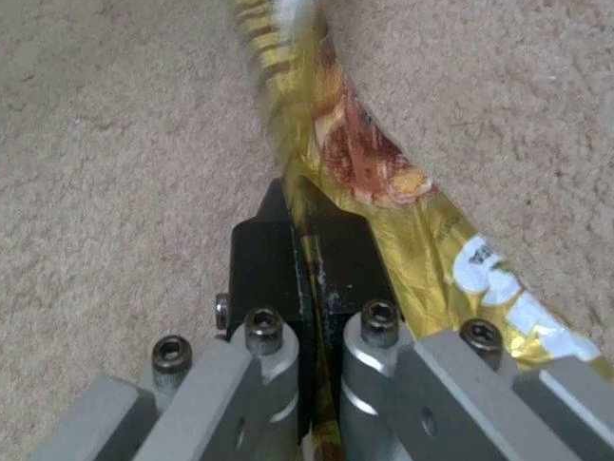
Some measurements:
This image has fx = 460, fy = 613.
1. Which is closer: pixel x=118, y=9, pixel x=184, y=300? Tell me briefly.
Looks like pixel x=184, y=300.
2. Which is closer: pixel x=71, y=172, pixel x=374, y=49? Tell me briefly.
Looks like pixel x=71, y=172.
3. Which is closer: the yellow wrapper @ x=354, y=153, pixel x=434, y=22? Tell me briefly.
Looks like the yellow wrapper @ x=354, y=153.
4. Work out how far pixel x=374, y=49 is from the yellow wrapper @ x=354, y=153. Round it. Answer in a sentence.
I'd say 5 cm.
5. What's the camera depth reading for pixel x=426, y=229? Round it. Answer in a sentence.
It's about 14 cm away.
